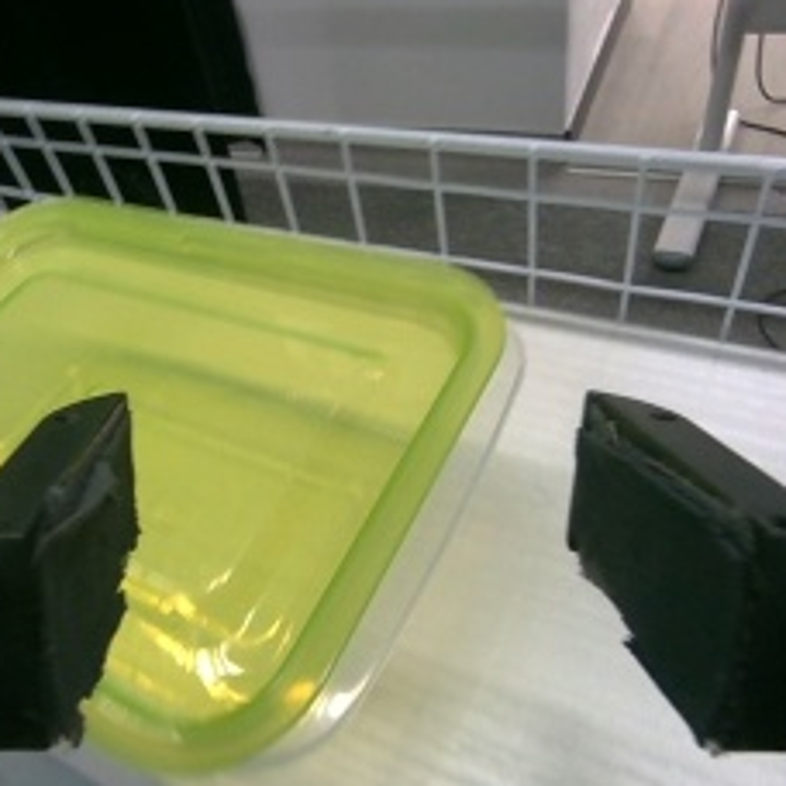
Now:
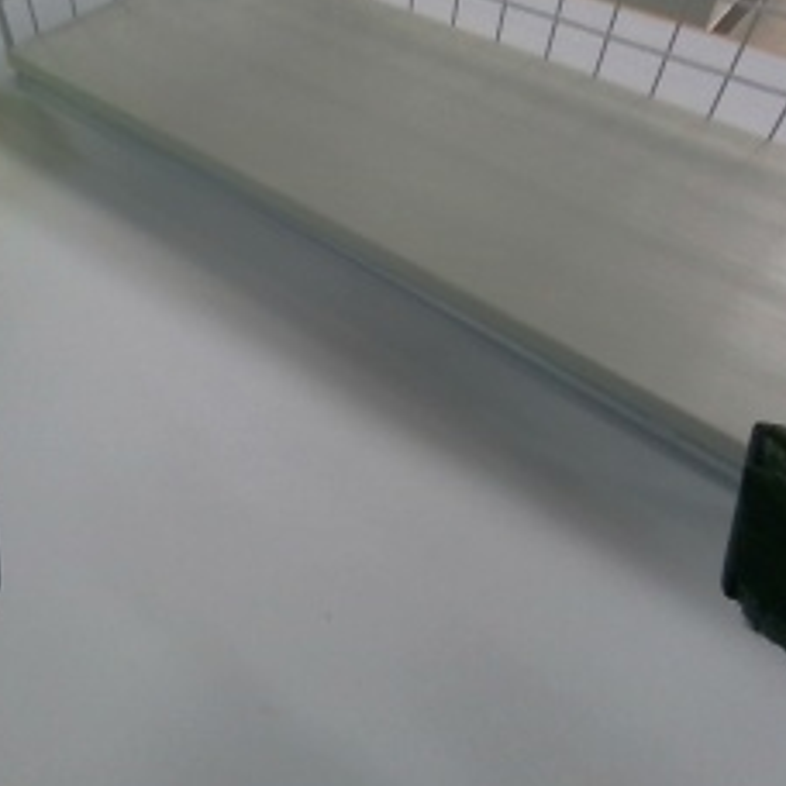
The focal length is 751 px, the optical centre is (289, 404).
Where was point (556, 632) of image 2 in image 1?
out of view
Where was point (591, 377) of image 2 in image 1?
out of view
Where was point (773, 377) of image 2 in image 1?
out of view
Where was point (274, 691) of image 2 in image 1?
out of view
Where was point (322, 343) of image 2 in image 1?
out of view
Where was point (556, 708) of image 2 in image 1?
out of view
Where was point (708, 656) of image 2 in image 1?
out of view
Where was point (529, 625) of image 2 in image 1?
out of view
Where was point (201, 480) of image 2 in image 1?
out of view
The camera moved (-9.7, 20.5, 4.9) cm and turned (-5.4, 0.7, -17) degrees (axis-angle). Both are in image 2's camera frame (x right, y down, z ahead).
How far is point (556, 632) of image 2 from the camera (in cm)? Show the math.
Same point in image 1: out of view, so can't triangulate
Depth ~ 19.3 cm
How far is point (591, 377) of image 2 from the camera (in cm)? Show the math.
Same point in image 1: out of view, so can't triangulate
Depth ~ 23.0 cm
